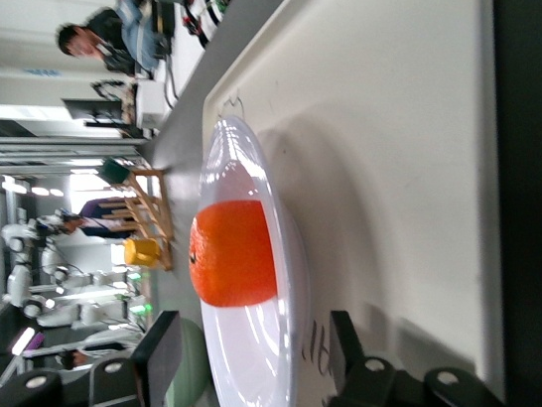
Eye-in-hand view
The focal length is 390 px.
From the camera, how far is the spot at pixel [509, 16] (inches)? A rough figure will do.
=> 4 in
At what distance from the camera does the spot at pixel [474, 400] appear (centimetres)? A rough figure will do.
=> 10 cm
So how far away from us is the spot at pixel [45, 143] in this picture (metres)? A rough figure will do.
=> 1.39 m
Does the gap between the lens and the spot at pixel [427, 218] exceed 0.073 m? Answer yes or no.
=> yes
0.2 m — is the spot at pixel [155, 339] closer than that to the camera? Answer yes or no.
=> yes
